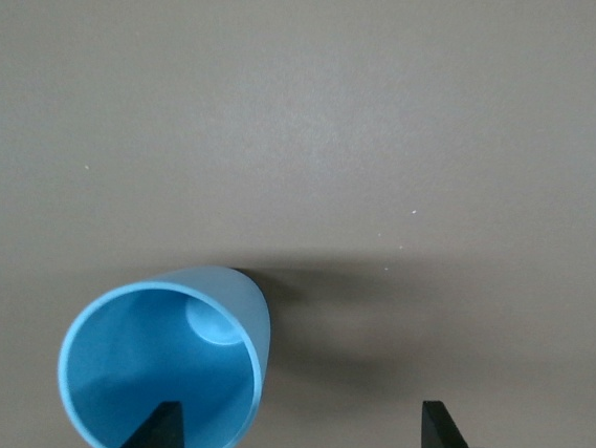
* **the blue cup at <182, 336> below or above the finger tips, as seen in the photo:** above
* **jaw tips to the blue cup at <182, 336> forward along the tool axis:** 8.0 cm
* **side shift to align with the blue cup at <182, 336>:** 7.8 cm left
